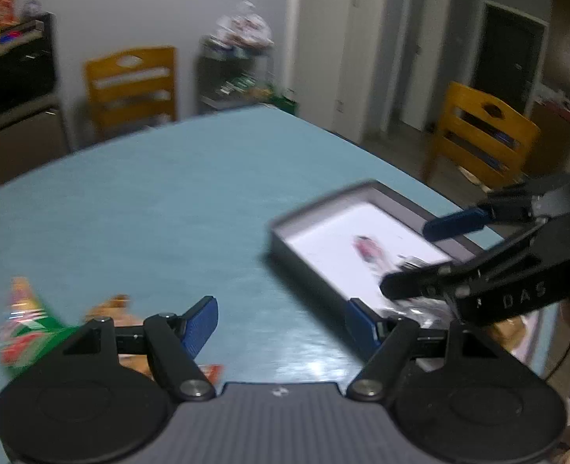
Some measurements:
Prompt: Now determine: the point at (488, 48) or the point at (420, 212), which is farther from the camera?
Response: The point at (488, 48)

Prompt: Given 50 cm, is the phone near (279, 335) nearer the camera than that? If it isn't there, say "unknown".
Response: unknown

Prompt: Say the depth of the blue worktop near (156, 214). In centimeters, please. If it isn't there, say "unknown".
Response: 35.2 cm

